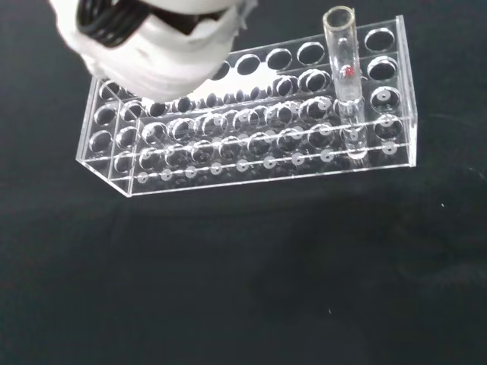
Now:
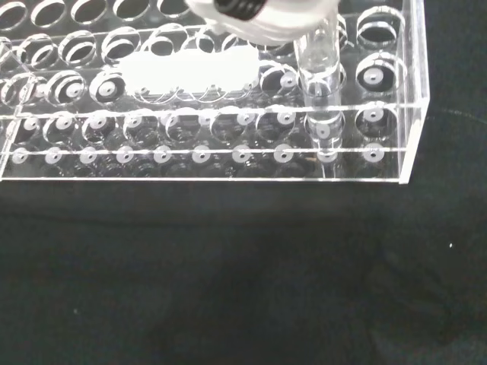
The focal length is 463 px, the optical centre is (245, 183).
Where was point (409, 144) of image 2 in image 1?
[411, 141]
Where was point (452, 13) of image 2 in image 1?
[437, 41]
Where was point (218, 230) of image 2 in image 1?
[288, 212]
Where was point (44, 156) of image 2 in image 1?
[160, 176]
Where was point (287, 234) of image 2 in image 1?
[336, 210]
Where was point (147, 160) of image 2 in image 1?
[232, 171]
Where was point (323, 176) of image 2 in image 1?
[355, 168]
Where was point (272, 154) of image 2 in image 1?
[319, 157]
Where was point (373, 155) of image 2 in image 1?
[389, 150]
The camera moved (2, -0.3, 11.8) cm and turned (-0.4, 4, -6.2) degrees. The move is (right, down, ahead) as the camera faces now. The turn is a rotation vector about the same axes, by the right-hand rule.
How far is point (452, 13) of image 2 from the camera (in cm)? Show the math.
In image 1: (437, 41)
Lens distortion: small
With the camera's turn undone = (437, 41) rotated by (0.4, -4, 6.2) degrees = (414, 61)
Disparity in y = 61 - 13 = 48 px
Pixels from centre = 61 - 183 = -122 px
Depth = (focal length · move down - pixels from centre · move ahead) / disparity = (463 · (-0.3) - (-122) · 11.8) / 48 = (-138.9 - (-1439.6)) / 48 = 1300.7 / 48 = 27.1 cm
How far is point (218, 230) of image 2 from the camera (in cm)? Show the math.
In image 1: (288, 212)
Lens distortion: small
With the camera's turn undone = (288, 212) rotated by (0.4, -4, 6.2) degrees = (252, 211)
Disparity in x = 252 - 218 = 34 px
Pixels from centre = 252 - 245 = 7 px
Depth = (focal length · move right - pixels from centre · move ahead) / disparity = (463 · 2 - 7 · 11.8) / 34 = (926 - 82.6) / 34 = 843.4 / 34 = 24.8 cm
